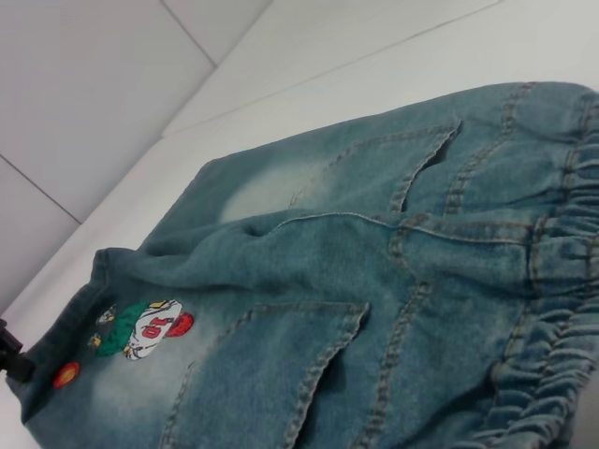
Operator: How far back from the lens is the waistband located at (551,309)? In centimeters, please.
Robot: 24.0
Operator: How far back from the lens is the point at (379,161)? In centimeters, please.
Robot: 42.4
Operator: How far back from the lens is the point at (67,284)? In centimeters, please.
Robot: 72.1
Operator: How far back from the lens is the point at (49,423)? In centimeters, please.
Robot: 48.2
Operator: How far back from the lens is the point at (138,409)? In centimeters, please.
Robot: 40.1
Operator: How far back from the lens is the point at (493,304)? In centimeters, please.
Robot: 26.0
